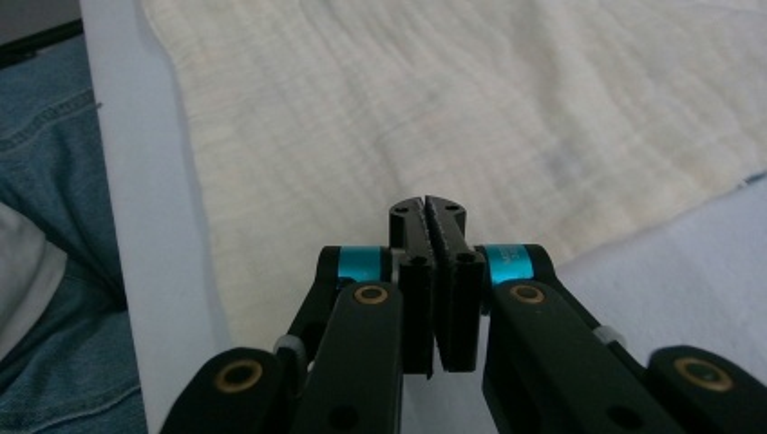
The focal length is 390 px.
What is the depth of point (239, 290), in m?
0.120
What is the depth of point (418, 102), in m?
0.142
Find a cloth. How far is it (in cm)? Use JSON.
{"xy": [565, 113], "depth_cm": 13.3}
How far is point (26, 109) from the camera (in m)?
0.278
